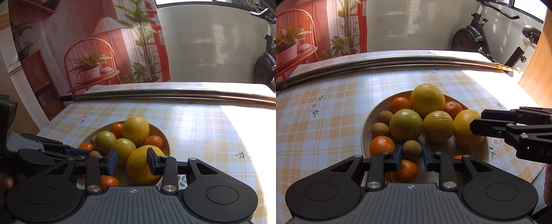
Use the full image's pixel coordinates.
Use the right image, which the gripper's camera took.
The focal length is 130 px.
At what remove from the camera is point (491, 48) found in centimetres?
105.4

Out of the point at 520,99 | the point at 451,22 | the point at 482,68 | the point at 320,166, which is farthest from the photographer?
the point at 451,22

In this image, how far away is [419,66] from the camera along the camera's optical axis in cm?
36.3

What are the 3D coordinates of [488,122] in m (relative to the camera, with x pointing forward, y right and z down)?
(0.118, 0.081, 0.006)

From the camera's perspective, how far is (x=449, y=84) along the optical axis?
1.040ft

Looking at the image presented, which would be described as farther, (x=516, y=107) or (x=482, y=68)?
(x=482, y=68)

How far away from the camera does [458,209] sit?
42 millimetres

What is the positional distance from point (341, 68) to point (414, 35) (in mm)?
1253

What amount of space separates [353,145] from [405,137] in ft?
0.285

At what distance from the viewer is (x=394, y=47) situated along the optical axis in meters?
1.302

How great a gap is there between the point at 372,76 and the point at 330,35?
74.2 centimetres

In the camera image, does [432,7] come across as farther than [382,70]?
Yes

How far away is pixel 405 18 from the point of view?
3.489 feet

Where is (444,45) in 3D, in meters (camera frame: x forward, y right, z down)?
(1.416, 0.413, -0.900)

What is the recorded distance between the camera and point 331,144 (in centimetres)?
17.9

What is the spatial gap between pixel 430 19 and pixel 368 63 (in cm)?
127.8

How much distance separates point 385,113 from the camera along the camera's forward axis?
0.197 m
